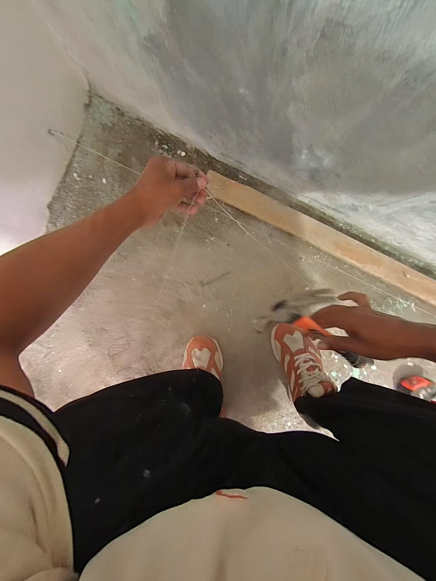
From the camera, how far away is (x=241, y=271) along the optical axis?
21.29 inches

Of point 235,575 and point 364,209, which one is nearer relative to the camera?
point 235,575

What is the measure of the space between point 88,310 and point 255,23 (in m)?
0.629

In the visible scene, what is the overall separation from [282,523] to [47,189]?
2.297 feet

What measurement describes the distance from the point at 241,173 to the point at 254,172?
3.5 cm

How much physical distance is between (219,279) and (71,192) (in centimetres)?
44.1

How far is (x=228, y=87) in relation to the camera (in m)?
0.291

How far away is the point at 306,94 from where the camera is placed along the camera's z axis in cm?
25.1

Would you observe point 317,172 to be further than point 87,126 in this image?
No

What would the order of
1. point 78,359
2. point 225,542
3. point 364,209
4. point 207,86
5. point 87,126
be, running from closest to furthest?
point 225,542 → point 207,86 → point 364,209 → point 87,126 → point 78,359

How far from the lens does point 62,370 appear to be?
569 mm

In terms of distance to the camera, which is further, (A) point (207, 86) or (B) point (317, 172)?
(B) point (317, 172)

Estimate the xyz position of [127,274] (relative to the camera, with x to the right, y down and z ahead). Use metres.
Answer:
(-0.247, -0.045, 0.537)

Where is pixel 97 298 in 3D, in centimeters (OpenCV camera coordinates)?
(-33.7, 2.1, 54.6)

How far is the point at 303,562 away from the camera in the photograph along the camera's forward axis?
12.5cm

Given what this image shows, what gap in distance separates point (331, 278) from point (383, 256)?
5.06 inches

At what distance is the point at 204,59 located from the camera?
267mm

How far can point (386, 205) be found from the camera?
0.385 meters

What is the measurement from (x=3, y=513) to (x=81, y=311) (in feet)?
1.727

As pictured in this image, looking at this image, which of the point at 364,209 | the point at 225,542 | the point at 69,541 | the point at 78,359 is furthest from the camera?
the point at 78,359

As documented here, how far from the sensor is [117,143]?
494mm

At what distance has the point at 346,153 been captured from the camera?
30.9 centimetres

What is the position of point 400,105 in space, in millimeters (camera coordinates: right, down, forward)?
(204, -206, 219)
